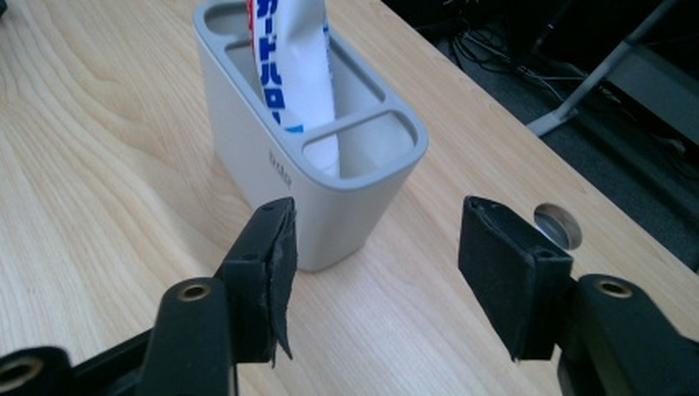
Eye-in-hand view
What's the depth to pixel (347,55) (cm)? Somewhere near 21.8 cm.
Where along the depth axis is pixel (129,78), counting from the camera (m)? Roughly 0.311 m.
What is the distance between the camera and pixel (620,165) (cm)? Looks like 151.8 cm.
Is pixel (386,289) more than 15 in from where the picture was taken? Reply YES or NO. NO
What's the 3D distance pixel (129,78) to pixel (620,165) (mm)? 1813 mm or so.
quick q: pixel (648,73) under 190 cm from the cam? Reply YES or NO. YES
